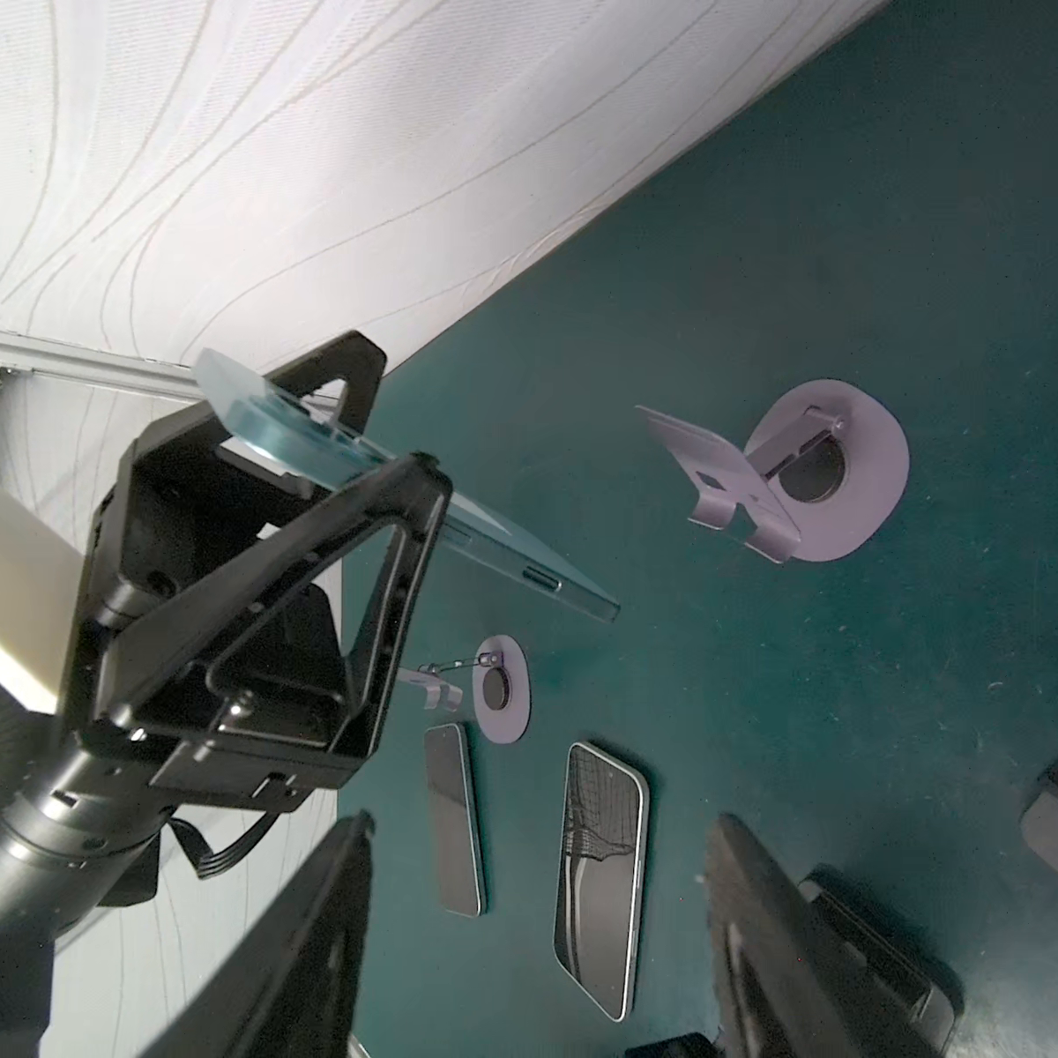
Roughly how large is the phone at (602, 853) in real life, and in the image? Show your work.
Actual span: about 15.3 cm
Edges: (592, 998), (610, 756)
Span in pixels = sqrt((610 - 592)^2 + (998 - 756)^2) = 243 px
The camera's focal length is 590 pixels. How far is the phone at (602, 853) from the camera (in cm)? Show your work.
Depth = focal length * actual span / span in pixels = 590 * 15.3 / 243 = 37.1 cm
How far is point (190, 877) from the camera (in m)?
0.694
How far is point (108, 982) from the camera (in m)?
0.634
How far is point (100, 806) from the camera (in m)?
0.168
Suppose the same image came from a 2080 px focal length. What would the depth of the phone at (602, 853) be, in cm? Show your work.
Depth = focal length * actual span / span in pixels = 2080 * 15.3 / 243 = 131.0 cm
